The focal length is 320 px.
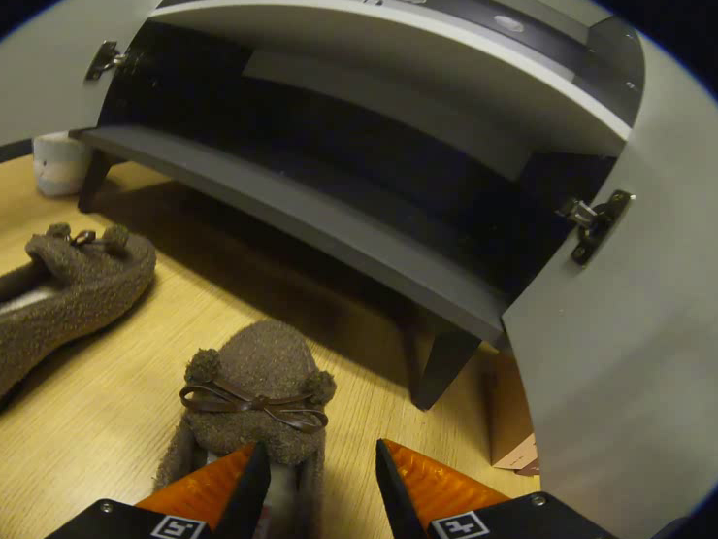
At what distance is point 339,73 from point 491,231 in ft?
1.128

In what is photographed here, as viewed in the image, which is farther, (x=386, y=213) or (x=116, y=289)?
(x=386, y=213)

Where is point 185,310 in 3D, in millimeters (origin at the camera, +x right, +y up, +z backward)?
(-137, -35, -216)

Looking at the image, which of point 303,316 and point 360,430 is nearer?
point 360,430

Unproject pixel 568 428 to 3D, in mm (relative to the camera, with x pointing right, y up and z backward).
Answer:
(86, -66, -85)

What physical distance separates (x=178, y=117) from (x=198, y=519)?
50.4 centimetres

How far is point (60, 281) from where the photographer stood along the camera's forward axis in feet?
0.373

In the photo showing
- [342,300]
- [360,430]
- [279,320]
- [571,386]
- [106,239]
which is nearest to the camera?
[571,386]

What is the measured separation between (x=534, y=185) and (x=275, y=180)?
286 millimetres

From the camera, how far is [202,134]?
32.3 cm

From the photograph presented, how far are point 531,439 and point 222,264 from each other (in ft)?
1.102

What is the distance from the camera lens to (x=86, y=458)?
8.5 cm

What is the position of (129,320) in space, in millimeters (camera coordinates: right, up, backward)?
(-167, -39, -179)

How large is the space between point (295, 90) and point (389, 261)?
1.271ft

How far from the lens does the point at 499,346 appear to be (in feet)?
0.631

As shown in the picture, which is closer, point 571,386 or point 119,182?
point 571,386

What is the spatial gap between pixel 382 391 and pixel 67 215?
40.2 cm

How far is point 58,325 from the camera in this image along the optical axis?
0.109 m

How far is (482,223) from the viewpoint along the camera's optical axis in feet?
1.394

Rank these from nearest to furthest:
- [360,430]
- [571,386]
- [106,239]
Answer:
[571,386] → [106,239] → [360,430]

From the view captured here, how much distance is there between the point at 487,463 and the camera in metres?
0.210

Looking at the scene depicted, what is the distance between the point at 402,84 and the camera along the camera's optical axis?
1.194ft

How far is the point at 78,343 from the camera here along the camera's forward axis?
14.0 centimetres
